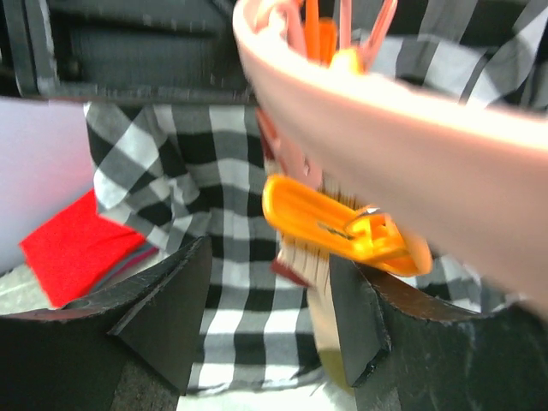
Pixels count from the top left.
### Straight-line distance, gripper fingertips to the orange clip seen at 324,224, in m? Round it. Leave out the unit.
0.05

